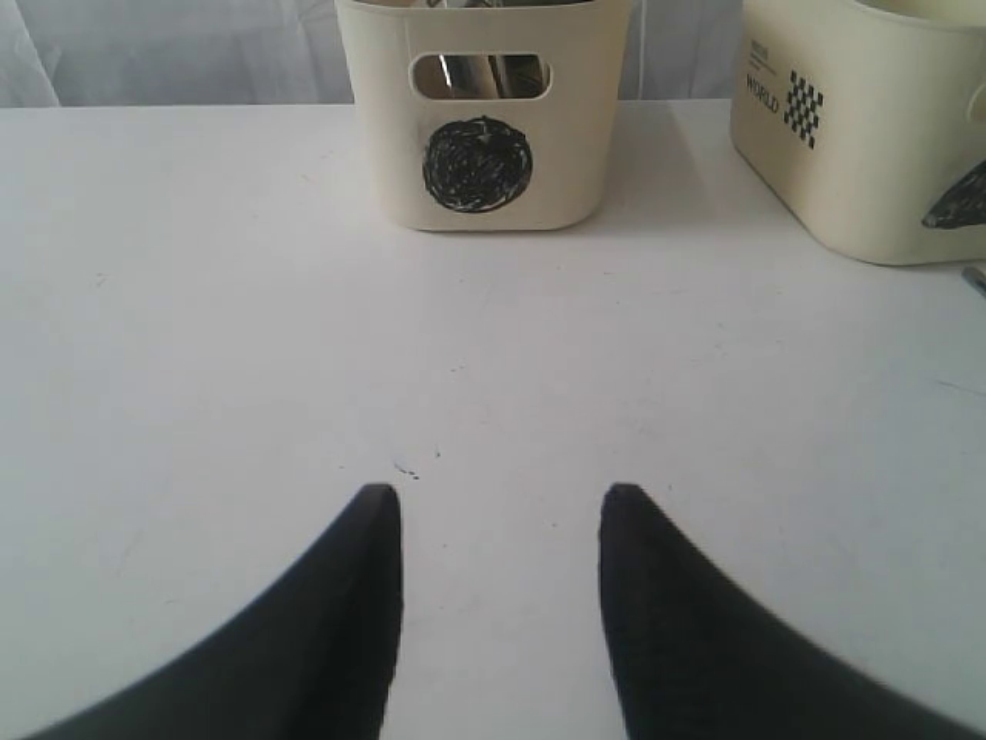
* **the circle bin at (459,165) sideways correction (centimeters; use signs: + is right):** -2.1
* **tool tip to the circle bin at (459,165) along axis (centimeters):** 36.5
